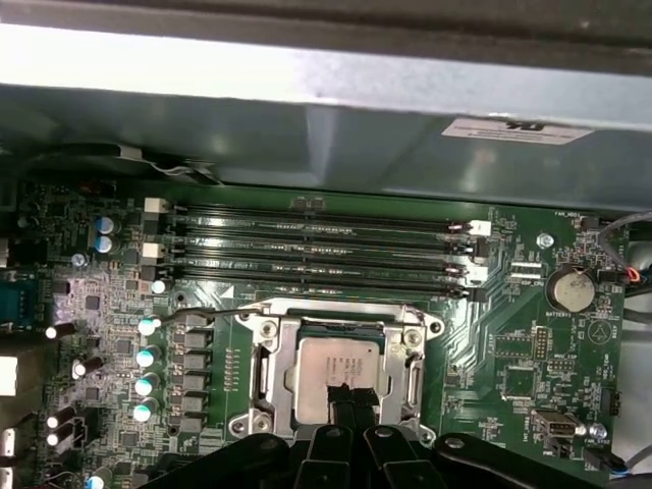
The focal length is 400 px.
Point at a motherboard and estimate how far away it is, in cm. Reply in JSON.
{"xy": [476, 313], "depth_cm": 20.1}
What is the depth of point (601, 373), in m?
0.203
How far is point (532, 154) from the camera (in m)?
0.109
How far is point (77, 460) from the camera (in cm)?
19.8
